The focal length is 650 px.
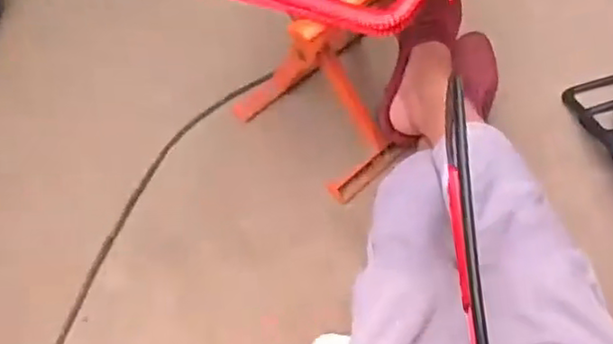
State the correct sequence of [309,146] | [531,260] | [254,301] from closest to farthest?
[531,260] → [254,301] → [309,146]

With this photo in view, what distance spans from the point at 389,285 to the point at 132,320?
47.1 centimetres

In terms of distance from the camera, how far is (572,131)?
3.059ft

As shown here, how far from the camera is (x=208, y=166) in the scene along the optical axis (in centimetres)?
94.0

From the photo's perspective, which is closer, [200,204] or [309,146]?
[200,204]

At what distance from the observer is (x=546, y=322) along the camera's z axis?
44.0 centimetres

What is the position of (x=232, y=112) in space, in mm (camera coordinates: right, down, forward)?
(-115, -97, 1051)

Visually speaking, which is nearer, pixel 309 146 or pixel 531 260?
pixel 531 260

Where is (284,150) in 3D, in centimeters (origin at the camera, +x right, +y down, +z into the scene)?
(-3.0, -3.3, 98.3)

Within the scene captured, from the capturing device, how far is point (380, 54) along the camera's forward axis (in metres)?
1.069

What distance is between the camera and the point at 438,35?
866 millimetres

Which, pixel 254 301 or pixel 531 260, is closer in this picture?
pixel 531 260

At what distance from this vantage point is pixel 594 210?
841 mm

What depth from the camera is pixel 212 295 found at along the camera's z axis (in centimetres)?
85.8

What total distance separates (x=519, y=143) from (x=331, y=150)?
11.12 inches

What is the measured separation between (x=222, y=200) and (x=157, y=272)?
0.124 meters

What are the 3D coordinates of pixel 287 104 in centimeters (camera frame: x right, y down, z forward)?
(-2.9, -11.3, 109.0)

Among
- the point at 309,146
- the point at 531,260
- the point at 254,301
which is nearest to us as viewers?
the point at 531,260

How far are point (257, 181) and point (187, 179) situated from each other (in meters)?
0.098

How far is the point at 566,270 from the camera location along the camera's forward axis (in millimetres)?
475

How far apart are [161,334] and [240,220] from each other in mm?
171

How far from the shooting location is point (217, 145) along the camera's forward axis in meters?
0.982

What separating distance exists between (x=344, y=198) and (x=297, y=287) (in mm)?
139
